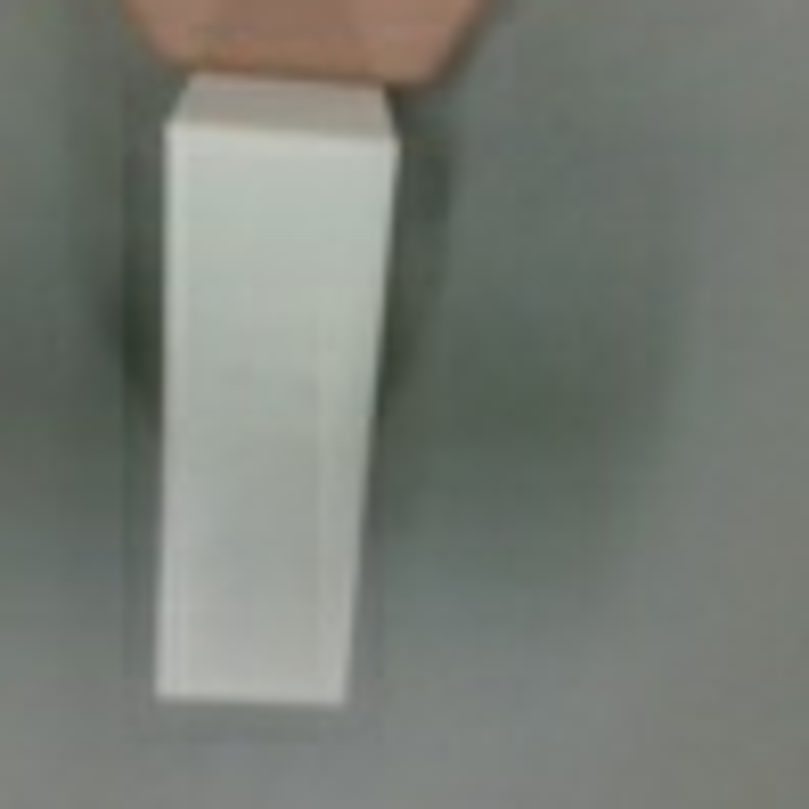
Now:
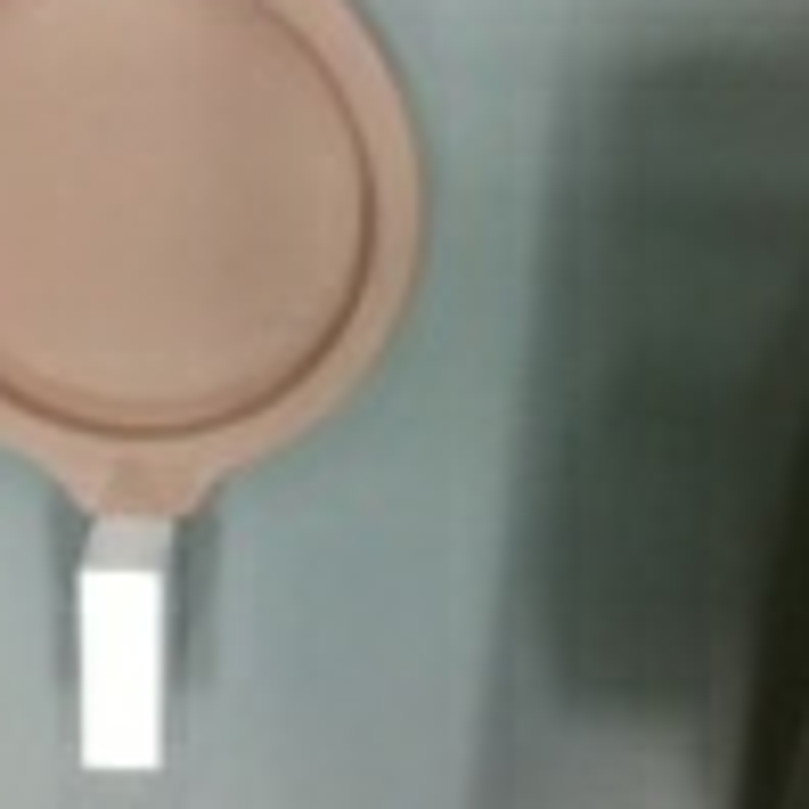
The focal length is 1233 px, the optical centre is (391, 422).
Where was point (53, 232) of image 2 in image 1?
out of view
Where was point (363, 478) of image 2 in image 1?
[787, 51]
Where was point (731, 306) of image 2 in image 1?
out of view
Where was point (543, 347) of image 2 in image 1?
out of view
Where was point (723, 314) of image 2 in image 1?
out of view
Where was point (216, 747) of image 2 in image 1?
[393, 683]
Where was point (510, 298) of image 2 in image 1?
out of view
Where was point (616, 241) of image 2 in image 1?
out of view
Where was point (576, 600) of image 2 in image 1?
out of view
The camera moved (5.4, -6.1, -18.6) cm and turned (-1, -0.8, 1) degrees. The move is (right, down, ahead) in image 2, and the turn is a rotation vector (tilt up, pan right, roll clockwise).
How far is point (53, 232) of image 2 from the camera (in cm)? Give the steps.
In image 1: out of view, so can't triangulate
Depth ~ 30.0 cm
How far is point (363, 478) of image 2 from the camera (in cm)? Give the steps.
In image 1: (787, 51)
Lens distortion: small
Corrected for the turn = (787, 51) rotated by (1, 0.8, -1) degrees = (802, 19)
Shift in y = 19 - 478 = -459 px
Pixels from centre = 19 - 422 = -403 px
Depth = (focal length * move down - pixels from centre * move ahead) / shift = (1233 * (-6.1) - (-403) * (-18.6)) / (-459) = (-7521.3 - 7495.8) / (-459) = -15017.1 / (-459) = 32.7 cm
